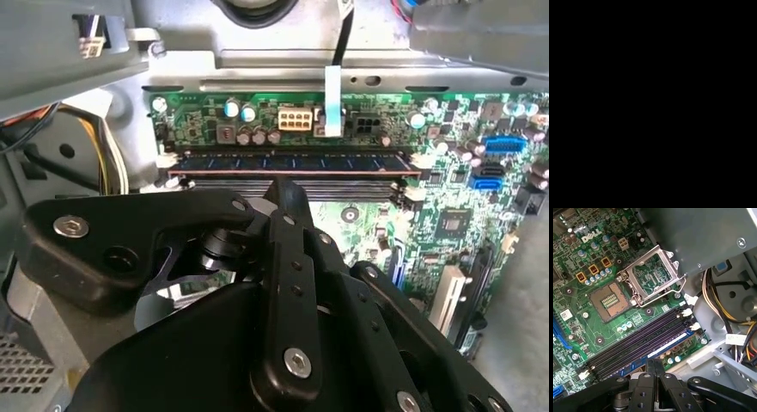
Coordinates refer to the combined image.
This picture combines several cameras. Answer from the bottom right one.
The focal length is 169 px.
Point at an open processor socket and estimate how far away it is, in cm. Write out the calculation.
Location: (610, 299)
Opposite edges: (601, 288), (618, 314)
Apparent size = sqrt((618 - 601)^2 + (314 - 288)^2) = 31 px
Actual size: about 4.0 cm
Distance from the camera = focal length * actual size / apparent size = 169 * 4.0 / 31 = 21.8 cm
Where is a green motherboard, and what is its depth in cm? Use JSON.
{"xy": [570, 348], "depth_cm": 21.7}
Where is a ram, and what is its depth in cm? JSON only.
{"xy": [669, 345], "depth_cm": 19.5}
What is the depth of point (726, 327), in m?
0.22
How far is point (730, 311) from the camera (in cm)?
23.5
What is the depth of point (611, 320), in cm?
21.8
